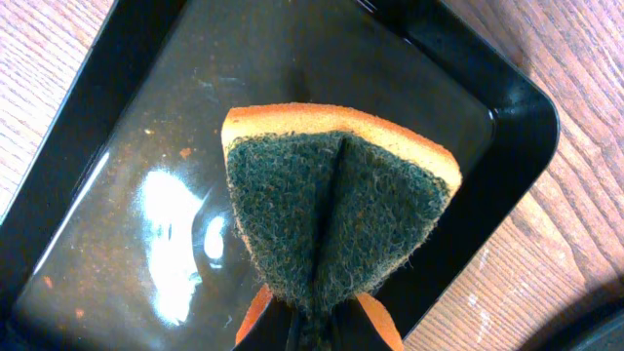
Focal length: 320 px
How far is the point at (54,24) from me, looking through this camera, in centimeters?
14.9 centimeters
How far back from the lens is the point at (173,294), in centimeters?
18.8 centimeters
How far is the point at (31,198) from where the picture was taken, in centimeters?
13.4 centimeters
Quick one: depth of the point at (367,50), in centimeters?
16.4 centimeters
